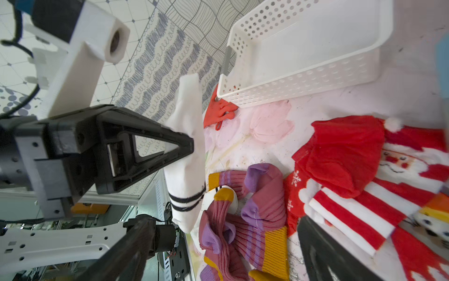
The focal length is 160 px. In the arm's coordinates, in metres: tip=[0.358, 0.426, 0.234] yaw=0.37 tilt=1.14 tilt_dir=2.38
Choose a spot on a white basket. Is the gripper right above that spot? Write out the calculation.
White basket: at (306, 46)
Going straight down, the gripper lands at: (320, 230)
Error right in the picture ≈ 0.064 m, ignoring height (the point only appears left of the landing spot because of the viewpoint)
Error up in the picture ≈ 0.323 m
Picture right, in the arm's axes = (cos(yaw), sin(yaw)) = (cos(0.37), sin(0.37)) = (0.932, 0.362)
Picture up, in the arm's axes = (-sin(yaw), cos(yaw)) = (-0.362, 0.932)
Move = error right × picture right + error up × picture up = 0.064 × (0.932, 0.362) + 0.323 × (-0.362, 0.932) = (-0.057, 0.324) m
New position = tip + move = (0.358, 0.426) + (-0.057, 0.324) = (0.301, 0.750) m
Length of the move = √((-0.057)² + 0.324²) = 0.329 m
Lined up (within 0.02 m)? 0.329 ≥ 0.02, so no
